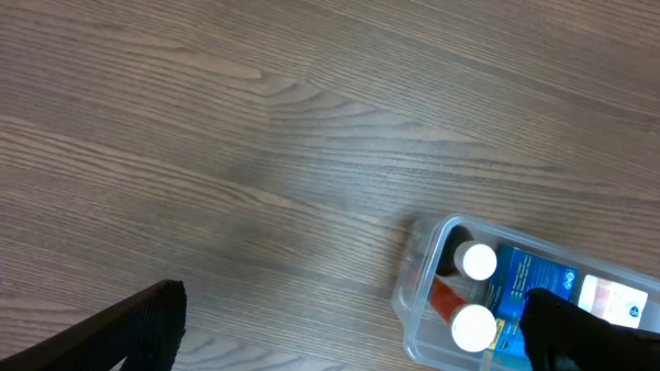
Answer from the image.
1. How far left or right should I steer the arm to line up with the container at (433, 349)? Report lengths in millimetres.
Best guess: 78 mm to the right.
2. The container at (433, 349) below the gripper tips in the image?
Yes.
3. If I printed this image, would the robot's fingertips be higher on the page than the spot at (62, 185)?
No.
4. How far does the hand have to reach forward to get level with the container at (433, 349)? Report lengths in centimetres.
Around 16.4 cm to go.
